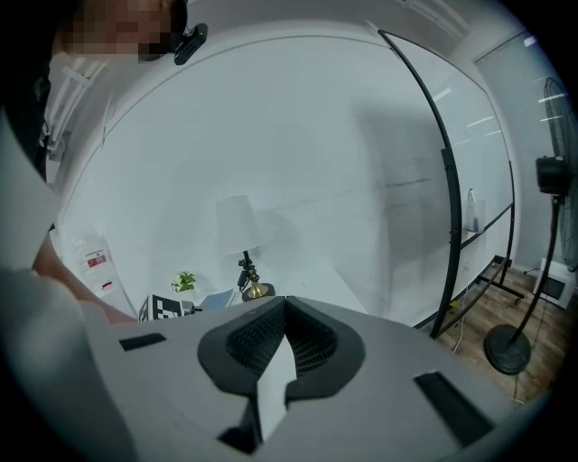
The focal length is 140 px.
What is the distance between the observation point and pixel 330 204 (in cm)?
55.1

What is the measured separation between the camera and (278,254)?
0.579 m

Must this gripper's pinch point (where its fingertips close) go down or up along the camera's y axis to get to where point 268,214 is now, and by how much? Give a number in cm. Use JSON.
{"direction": "up", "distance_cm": 11.2}

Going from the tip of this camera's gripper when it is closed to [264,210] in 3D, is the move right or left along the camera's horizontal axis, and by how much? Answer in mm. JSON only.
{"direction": "left", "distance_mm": 95}

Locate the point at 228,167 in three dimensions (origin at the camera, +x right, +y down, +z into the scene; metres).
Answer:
(-0.258, -0.263, 0.531)

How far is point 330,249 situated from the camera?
0.576 metres

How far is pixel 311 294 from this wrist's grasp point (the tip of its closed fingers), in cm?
38.8

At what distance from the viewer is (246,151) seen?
0.522m

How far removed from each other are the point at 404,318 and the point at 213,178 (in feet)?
4.546

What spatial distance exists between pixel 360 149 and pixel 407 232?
1.543 feet

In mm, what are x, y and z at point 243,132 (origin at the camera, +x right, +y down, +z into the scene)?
(-200, -423, 510)

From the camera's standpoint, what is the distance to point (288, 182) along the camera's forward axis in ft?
1.770

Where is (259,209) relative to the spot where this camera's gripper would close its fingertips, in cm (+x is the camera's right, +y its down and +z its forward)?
(-11.4, -13.0, 44.8)

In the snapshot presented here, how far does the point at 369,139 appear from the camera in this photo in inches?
20.02

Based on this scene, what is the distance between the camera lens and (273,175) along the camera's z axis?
53.6cm

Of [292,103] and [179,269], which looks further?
[179,269]

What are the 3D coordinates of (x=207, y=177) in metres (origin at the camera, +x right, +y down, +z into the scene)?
(-0.365, -0.229, 0.536)

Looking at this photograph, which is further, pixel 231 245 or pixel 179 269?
pixel 179 269

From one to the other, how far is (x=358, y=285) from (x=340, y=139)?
0.687 metres

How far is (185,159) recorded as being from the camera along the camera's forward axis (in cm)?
52.3

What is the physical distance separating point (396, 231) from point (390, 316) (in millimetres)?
545

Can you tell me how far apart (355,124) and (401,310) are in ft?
3.548

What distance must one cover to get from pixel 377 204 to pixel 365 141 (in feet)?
0.968

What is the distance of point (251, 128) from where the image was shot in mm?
508

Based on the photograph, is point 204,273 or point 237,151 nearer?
point 237,151
